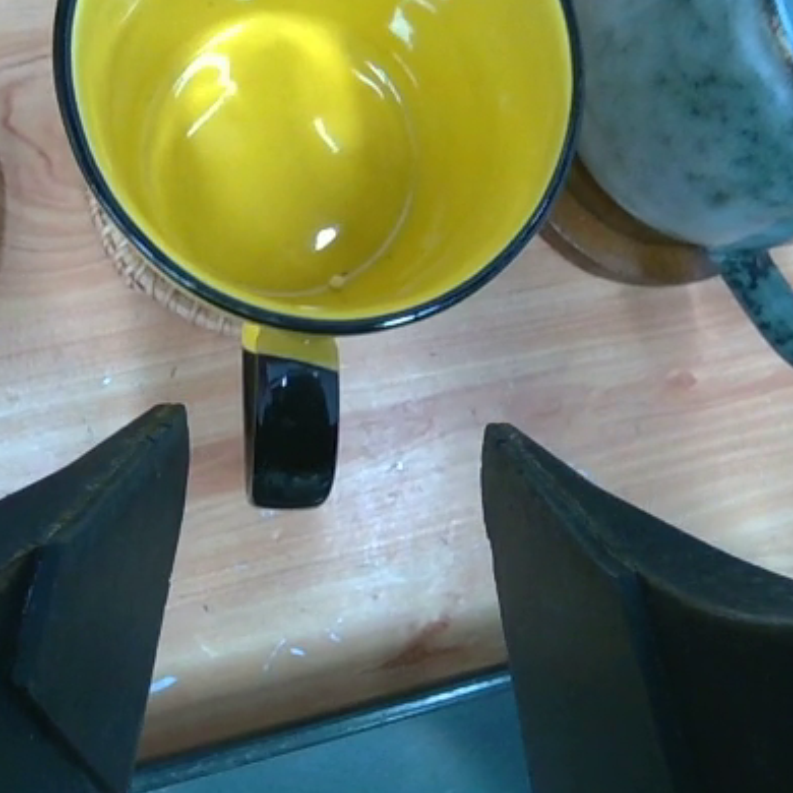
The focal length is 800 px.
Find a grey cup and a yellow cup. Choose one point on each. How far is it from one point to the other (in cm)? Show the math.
Grey cup: pixel (777, 3), depth ≈ 14.2 cm
Yellow cup: pixel (316, 59), depth ≈ 19.6 cm
Gap in the image plane ≈ 8.5 cm
Depth gap = 19.6 - 14.2 = 5.4 cm
Straight-line distance = √(gap in the image plane² + depth gap²) = √(8.5² + 5.4²) = 10.1 cm
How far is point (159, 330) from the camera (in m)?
0.21
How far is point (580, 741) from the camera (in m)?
0.09
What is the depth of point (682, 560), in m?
0.08
